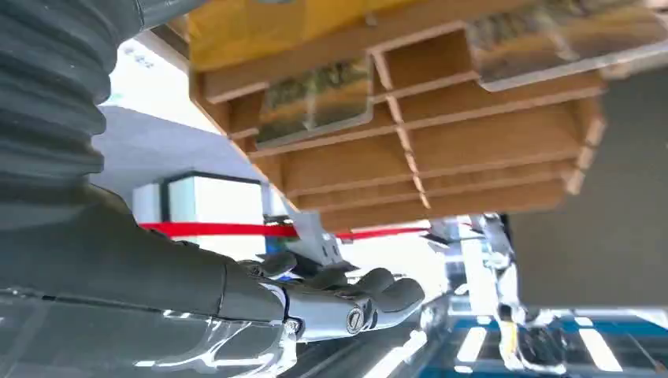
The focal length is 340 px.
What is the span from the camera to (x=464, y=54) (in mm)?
160

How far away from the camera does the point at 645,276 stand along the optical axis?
0.910ft

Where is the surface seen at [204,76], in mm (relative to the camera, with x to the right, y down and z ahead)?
(-71, -63, 185)

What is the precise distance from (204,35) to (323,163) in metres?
0.114

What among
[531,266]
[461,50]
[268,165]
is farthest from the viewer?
[531,266]

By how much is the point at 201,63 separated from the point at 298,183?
0.109m

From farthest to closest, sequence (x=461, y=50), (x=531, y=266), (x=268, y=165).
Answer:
(x=531, y=266) → (x=268, y=165) → (x=461, y=50)

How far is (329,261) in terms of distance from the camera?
1.526m

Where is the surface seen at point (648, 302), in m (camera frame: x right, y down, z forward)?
(0.253, 0.089, 0.272)

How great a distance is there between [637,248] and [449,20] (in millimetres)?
282

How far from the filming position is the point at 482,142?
0.213 m

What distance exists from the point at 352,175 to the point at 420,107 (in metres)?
0.077

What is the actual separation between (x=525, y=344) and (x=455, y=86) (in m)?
2.250

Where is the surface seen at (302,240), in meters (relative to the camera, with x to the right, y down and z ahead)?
(-0.139, 0.216, 1.507)

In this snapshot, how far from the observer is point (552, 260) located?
0.313 m

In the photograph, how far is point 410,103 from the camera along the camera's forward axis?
18.8 centimetres

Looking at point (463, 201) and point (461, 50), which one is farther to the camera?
point (463, 201)

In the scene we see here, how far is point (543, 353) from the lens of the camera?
1916 mm

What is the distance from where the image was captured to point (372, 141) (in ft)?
0.801

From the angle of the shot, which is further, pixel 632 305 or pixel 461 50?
pixel 632 305

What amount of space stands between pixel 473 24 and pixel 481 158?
9.7 centimetres

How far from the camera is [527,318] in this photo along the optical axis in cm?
183.1

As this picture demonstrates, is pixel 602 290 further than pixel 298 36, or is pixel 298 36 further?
pixel 602 290
